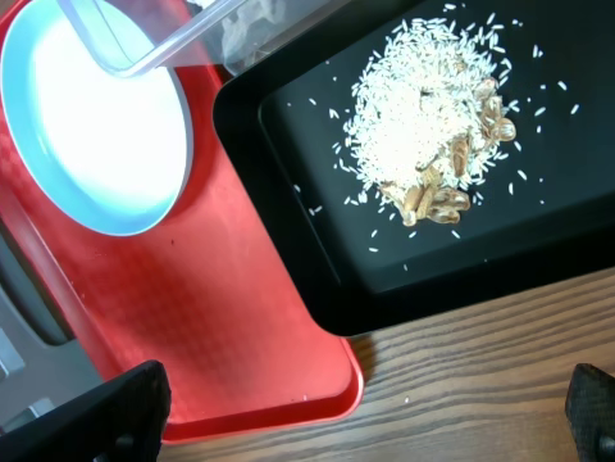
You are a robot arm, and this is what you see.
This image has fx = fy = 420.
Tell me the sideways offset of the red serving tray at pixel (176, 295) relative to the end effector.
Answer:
left by 7.1 in
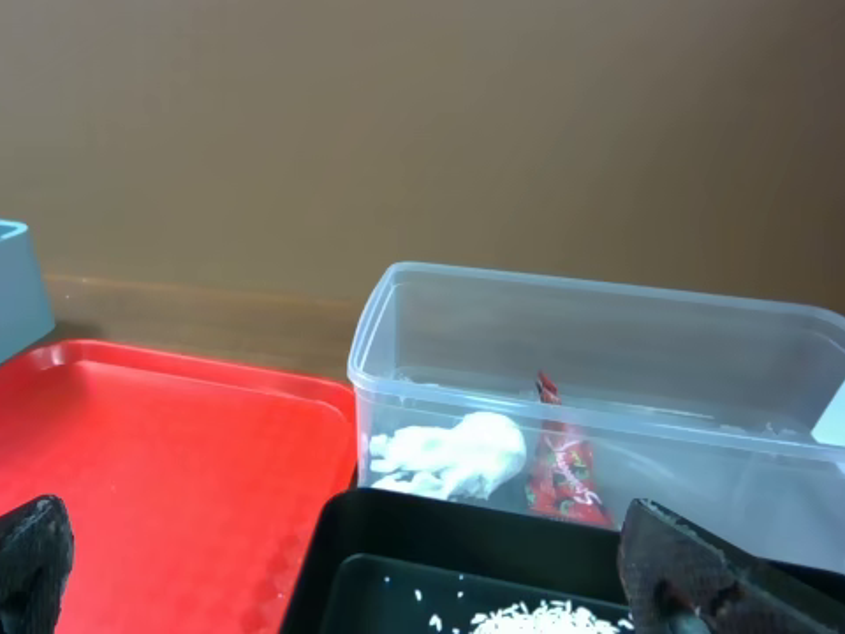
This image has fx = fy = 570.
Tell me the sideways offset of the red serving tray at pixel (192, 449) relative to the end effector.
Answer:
left by 4.2 in
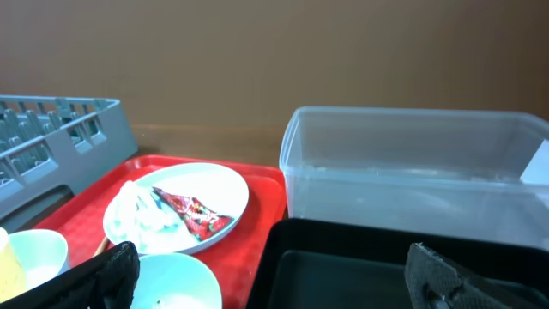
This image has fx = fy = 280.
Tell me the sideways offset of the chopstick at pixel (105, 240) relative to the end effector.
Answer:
left by 8.0 in
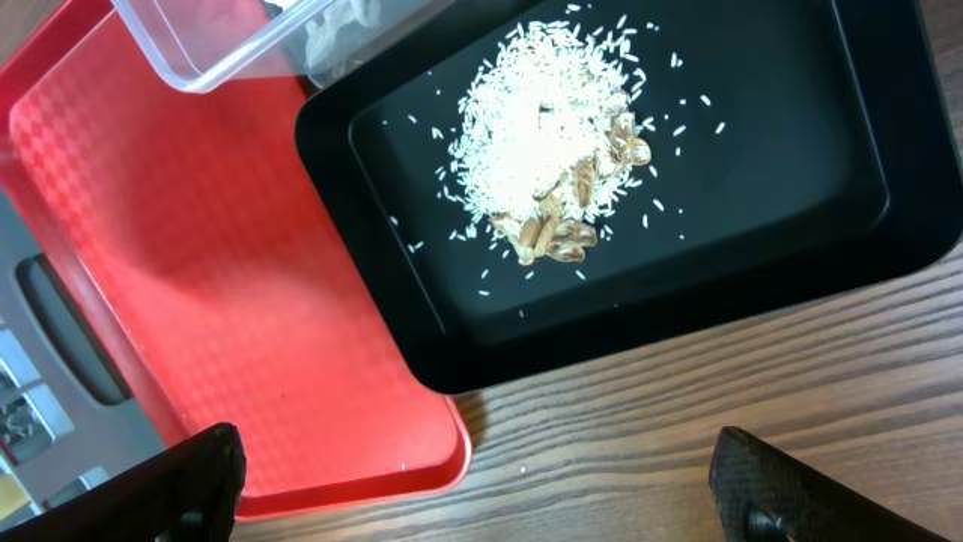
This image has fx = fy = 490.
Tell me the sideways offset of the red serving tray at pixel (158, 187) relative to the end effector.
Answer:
left by 9.4 in
